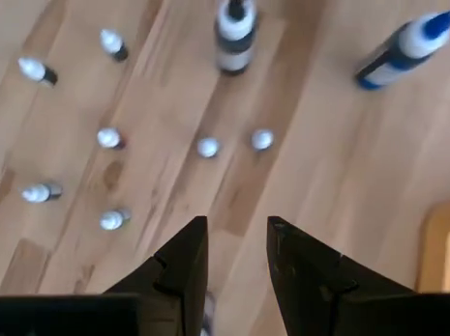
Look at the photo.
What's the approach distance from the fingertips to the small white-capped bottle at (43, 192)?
17.9 cm
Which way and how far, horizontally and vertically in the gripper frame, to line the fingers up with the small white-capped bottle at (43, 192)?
left 17.2 cm, then down 6.6 cm
